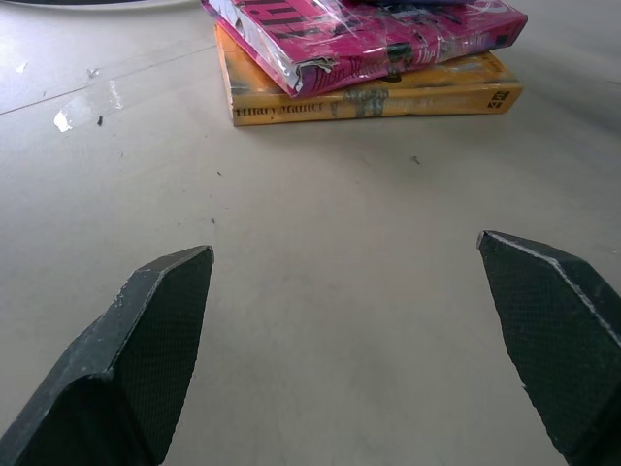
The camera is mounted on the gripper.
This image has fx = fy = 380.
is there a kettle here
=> No.
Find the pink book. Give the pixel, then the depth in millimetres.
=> 368,34, 259 mm
